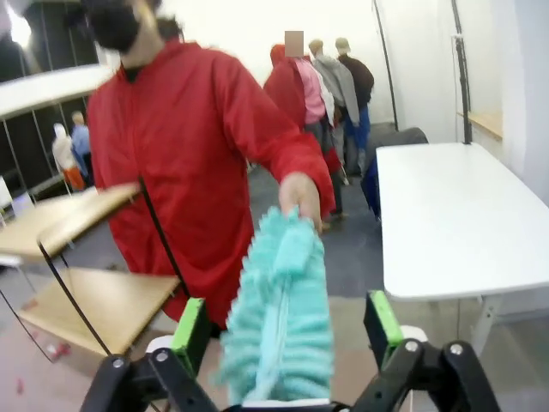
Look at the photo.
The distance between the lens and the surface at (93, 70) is 5.88 m.
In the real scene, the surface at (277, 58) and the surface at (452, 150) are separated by 1.84 m, point to point.
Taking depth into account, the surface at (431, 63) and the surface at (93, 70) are 6.97 m apart.
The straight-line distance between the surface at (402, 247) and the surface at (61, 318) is 0.79 m.
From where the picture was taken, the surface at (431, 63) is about 2.77 m away.
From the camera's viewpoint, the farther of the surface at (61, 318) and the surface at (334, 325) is the surface at (334, 325).
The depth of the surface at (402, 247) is 0.73 m.
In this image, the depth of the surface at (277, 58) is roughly 2.54 m.
